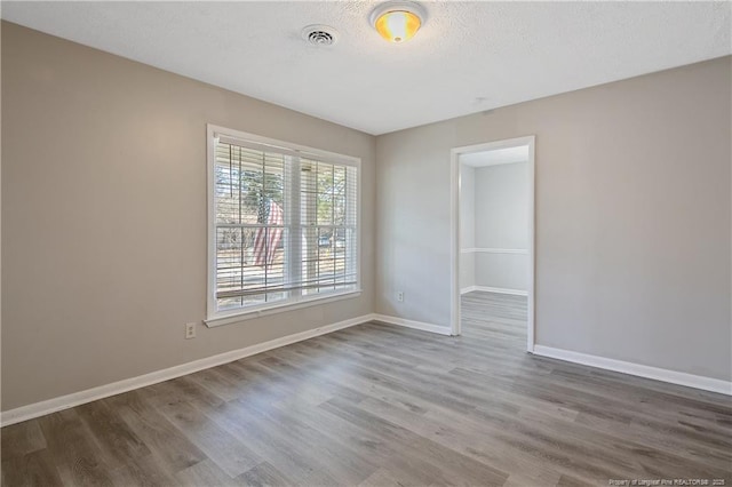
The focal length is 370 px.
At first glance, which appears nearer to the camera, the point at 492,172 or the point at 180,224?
the point at 180,224

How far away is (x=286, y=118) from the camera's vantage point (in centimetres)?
386

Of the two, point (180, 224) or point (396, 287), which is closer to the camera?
point (180, 224)

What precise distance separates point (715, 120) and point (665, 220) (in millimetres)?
788

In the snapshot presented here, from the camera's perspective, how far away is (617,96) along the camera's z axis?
314 centimetres

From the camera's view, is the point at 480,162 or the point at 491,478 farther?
the point at 480,162

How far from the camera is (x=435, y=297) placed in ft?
14.5

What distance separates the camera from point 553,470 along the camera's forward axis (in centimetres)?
185

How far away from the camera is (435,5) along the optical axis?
2.08 metres

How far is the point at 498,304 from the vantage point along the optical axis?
6043 millimetres

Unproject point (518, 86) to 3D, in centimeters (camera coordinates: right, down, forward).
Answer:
(135, -139, 324)

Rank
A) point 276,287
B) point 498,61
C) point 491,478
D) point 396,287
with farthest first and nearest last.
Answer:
1. point 396,287
2. point 276,287
3. point 498,61
4. point 491,478

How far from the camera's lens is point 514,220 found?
7184 mm

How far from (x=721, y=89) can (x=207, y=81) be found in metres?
4.04

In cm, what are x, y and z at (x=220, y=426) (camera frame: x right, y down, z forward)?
(-90, 114, 227)

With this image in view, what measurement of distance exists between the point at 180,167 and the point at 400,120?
2457mm

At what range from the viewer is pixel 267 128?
3668 millimetres

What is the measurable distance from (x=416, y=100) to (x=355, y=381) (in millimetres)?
2679

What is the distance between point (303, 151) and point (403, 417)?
2875 millimetres

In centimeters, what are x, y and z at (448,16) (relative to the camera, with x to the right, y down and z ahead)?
(49, -135, 218)

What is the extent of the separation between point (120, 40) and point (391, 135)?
307 cm

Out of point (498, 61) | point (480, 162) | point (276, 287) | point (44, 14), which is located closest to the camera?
point (44, 14)

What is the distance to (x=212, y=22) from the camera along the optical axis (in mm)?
2264
